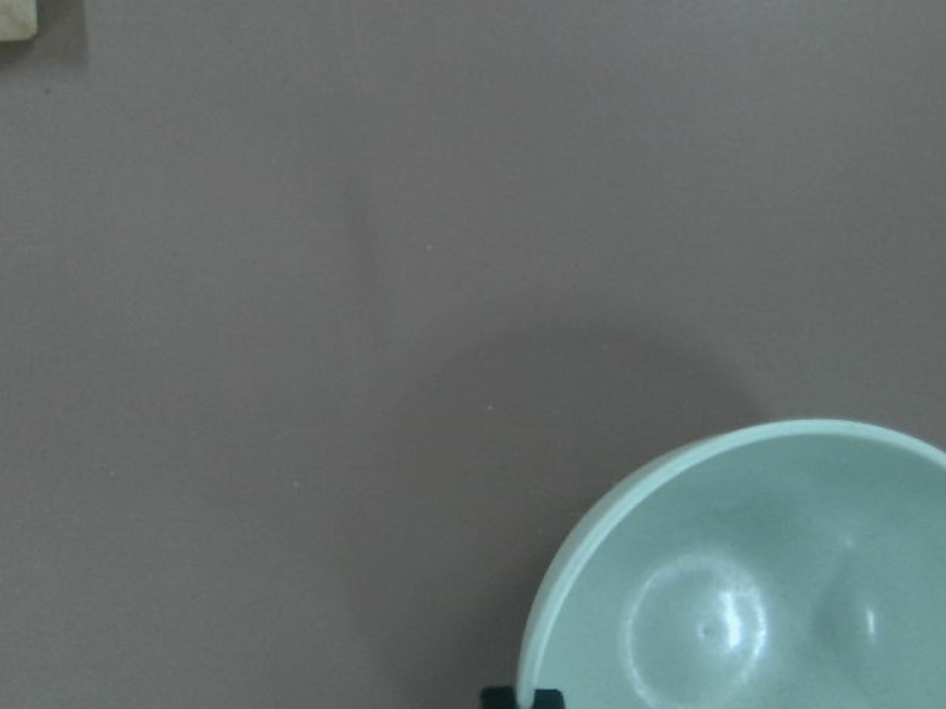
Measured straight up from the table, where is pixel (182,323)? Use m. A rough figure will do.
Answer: 0.00
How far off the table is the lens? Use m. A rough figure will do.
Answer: 0.21
